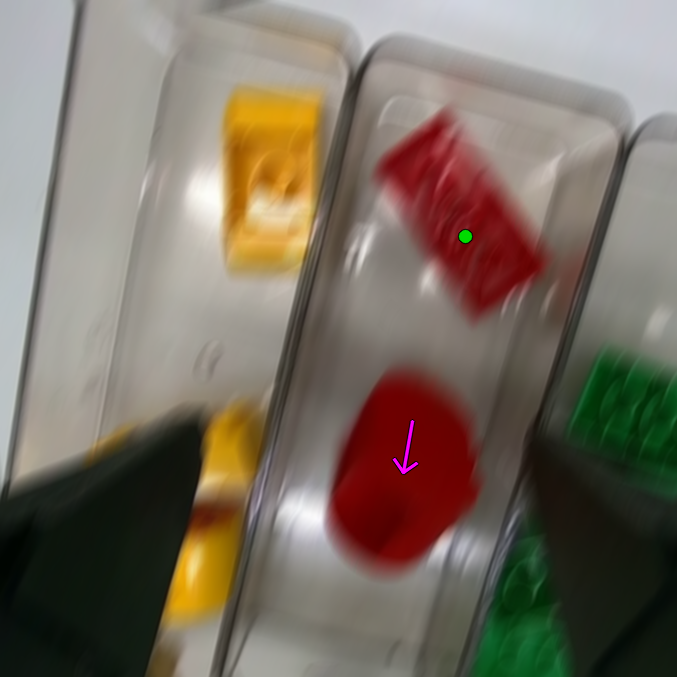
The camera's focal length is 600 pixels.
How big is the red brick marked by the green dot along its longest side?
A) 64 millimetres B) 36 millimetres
A

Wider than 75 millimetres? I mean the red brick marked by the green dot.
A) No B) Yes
A

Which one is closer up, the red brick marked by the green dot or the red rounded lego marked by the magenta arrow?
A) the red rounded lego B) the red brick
A

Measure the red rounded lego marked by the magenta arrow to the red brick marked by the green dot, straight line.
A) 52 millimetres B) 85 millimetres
B

